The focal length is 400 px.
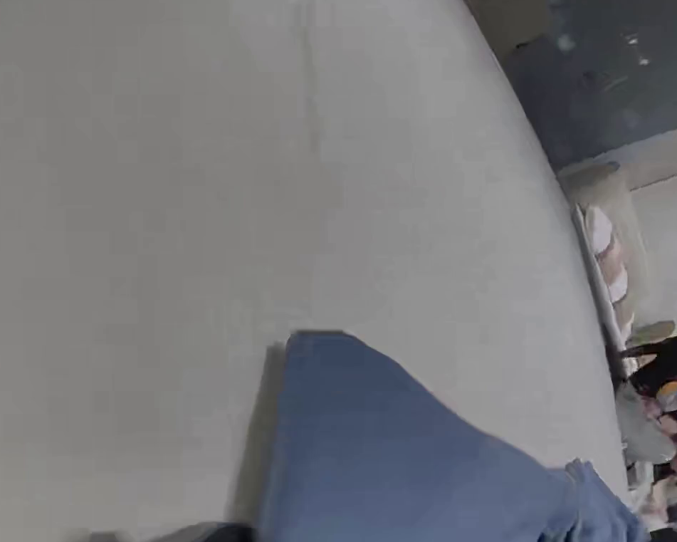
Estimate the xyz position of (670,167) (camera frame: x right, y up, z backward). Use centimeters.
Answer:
(258.2, 100.1, -247.4)

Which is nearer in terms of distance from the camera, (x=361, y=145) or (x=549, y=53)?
(x=361, y=145)

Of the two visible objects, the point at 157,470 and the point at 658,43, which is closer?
the point at 157,470

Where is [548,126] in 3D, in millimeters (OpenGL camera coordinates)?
(1482, 1154, -2664)

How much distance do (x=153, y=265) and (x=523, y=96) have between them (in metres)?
3.079

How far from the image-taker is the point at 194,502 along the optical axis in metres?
0.082

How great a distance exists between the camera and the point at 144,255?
9.9 centimetres

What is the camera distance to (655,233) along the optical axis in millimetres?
2904

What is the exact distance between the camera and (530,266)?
43.1cm

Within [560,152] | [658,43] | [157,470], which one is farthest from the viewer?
[560,152]

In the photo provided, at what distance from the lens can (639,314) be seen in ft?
11.793

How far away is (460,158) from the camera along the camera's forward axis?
0.338m

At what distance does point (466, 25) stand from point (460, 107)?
1.864ft

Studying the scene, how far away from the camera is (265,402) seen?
10.9 cm

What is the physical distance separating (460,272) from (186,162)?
7.15 inches

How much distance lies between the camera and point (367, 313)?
0.524 ft

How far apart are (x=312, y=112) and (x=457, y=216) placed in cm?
14.5

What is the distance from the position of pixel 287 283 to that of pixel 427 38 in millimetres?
404

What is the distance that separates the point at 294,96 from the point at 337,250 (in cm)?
7.4

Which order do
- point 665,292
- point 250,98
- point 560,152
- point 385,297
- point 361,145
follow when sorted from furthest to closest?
1. point 665,292
2. point 560,152
3. point 361,145
4. point 385,297
5. point 250,98

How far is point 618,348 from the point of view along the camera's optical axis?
5.913 ft

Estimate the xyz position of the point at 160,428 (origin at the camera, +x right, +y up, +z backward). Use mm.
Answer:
(-43, -33, -85)

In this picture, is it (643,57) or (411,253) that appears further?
(643,57)
